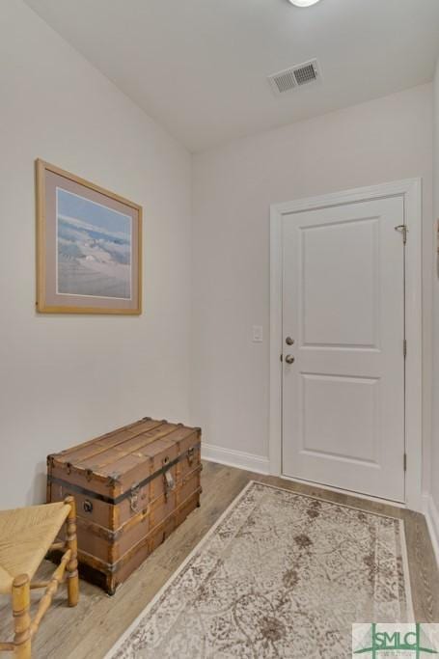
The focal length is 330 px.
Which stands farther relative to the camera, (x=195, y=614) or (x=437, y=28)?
(x=437, y=28)

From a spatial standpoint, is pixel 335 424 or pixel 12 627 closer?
pixel 12 627

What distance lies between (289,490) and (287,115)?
267 centimetres

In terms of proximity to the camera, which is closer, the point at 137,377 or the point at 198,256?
the point at 137,377

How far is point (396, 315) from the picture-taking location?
2.14 m

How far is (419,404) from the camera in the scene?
6.86ft

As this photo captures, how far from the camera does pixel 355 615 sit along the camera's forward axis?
134cm

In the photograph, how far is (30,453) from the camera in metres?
1.67

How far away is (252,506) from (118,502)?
39.5 inches

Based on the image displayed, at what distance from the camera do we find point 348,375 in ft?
7.58

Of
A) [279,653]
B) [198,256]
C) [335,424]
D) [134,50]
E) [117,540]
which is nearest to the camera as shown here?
[279,653]

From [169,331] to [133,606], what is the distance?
5.67 ft

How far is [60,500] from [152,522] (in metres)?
0.47

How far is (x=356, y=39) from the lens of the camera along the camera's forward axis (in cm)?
177

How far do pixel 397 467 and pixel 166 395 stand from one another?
67.0 inches

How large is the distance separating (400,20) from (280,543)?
2750 mm

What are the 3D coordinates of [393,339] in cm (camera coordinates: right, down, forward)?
(113, 6, 216)

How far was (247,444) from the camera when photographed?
8.83 feet

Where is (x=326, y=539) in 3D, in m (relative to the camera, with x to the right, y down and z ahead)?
(0.58, 1.14, 1.80)

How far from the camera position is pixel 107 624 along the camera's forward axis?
1.30m

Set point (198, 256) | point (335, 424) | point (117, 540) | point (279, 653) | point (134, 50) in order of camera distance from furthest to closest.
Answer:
point (198, 256), point (335, 424), point (134, 50), point (117, 540), point (279, 653)

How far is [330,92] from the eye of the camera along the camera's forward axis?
215 centimetres

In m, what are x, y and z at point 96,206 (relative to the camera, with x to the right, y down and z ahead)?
(-0.74, -0.74, 2.01)
